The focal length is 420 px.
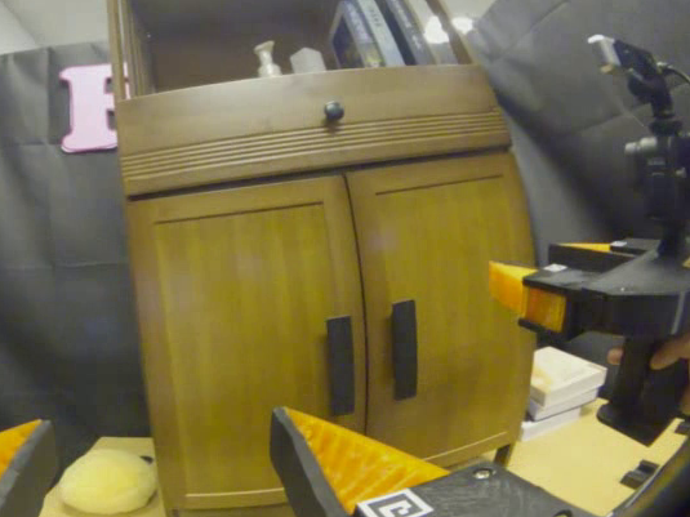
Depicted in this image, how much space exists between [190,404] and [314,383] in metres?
0.151

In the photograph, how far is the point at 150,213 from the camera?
42.8 cm

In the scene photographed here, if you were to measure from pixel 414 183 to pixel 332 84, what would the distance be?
0.167 m

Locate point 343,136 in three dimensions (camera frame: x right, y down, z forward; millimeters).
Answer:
(5, -158, 469)

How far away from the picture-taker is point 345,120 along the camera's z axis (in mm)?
470

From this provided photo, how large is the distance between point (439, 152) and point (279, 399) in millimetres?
374

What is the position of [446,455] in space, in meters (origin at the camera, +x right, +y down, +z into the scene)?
(0.163, 0.281, 0.478)

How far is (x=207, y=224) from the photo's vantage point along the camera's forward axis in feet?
1.460

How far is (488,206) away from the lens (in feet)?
1.562

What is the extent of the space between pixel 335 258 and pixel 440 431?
28.8 centimetres

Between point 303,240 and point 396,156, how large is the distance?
155mm

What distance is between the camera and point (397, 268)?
471 mm

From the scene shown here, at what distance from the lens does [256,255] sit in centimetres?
45.7

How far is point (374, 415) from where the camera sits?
0.473 metres

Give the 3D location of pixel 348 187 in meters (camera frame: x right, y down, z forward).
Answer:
(0.006, -0.089, 0.467)

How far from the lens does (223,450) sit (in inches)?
18.30

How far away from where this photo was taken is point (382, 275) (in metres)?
0.471

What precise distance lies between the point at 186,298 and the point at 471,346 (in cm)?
34.9
